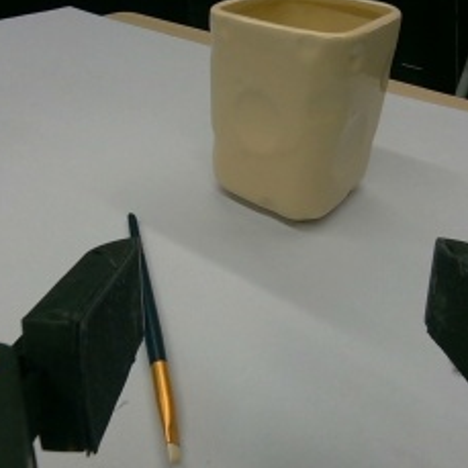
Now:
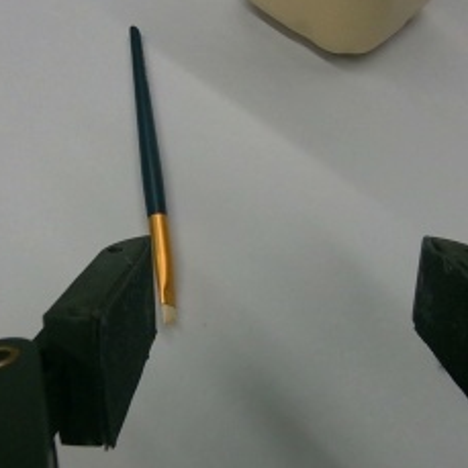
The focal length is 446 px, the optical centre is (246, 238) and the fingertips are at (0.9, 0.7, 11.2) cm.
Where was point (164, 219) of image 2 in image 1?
[165, 365]
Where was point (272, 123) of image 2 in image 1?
[251, 278]
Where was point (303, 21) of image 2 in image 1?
[268, 197]
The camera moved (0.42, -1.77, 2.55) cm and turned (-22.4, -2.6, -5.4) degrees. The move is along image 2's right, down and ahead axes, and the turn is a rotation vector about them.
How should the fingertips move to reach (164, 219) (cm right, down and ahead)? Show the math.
Match in image 1: (165, 365)
Lens distortion: small
Without the rotation = (165, 365) rotated by (22.4, 2.6, 5.4) degrees = (185, 180)
Parallax in y = 180 - 219 = -39 px
Pixels from centre = 180 - 238 = -58 px
Depth = (focal length · move down - pixels from centre · move ahead) / parallax = (446 · (-1.77) - (-58) · 2.55) / (-39) = (-789.42 - (-147.9)) / (-39) = -641.52 / (-39) = 16.4 cm
Right of the camera = (x - centre x) · depth / focal length = (164 - 246) · 16.4 / 446 = -3.0 cm
Down from the camera = (y - centre y) · depth / focal length = (219 - 238) · 16.4 / 446 = -0.7 cm
From the fingertips = (right, down, depth) - fingertips = (-3.0, -0.7, 16.4) - (0.9, 0.7, 11.2) = (-3.9, -1.4, 5.2) cm
Between the fingers? no
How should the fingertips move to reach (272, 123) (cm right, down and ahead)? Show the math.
Match in image 1: (251, 278)
Lens distortion: small
Without the rotation = (251, 278) rotated by (22.4, 2.6, 5.4) degrees = (277, 101)
Parallax in y = 101 - 123 = -22 px
Pixels from centre = 101 - 238 = -137 px
Depth = (focal length · move down - pixels from centre · move ahead) / parallax = (446 · (-1.77) - (-137) · 2.55) / (-22) = (-789.42 - (-349.35)) / (-22) = -440.07 / (-22) = 20.0 cm
Right of the camera = (x - centre x) · depth / focal length = (272 - 246) · 20.0 / 446 = 1.2 cm
Down from the camera = (y - centre y) · depth / focal length = (123 - 238) · 20.0 / 446 = -5.2 cm
From the fingertips = (right, down, depth) - fingertips = (1.2, -5.2, 20.0) - (0.9, 0.7, 11.2) = (0.3, -5.9, 8.8) cm
Between the fingers? no
